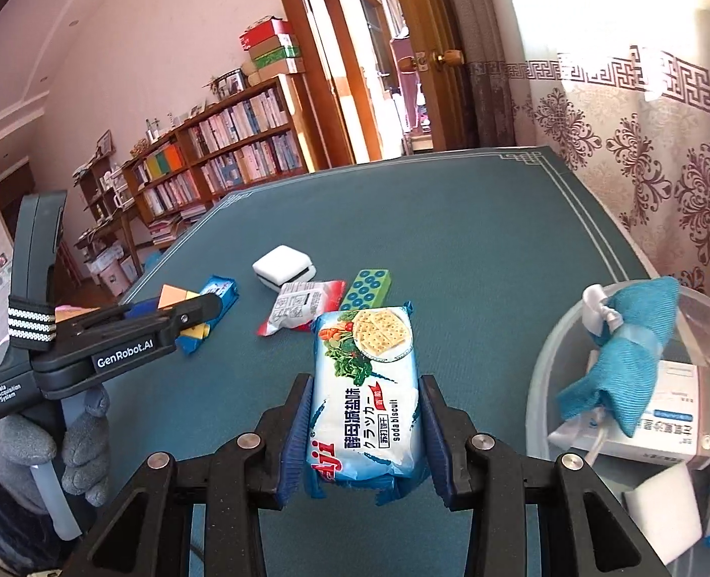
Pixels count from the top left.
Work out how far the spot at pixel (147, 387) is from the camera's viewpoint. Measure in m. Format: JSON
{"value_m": 0.269}
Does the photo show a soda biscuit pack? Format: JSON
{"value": true}
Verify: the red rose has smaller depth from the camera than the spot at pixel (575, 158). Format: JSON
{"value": null}
